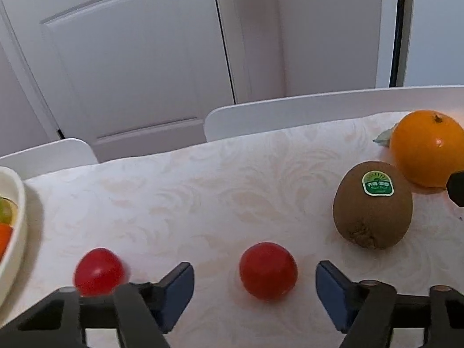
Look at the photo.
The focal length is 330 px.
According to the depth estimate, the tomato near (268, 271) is 0.170 metres from the camera.
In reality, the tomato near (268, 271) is 0.033 metres wide.
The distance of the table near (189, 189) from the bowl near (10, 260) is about 0.148 metres.
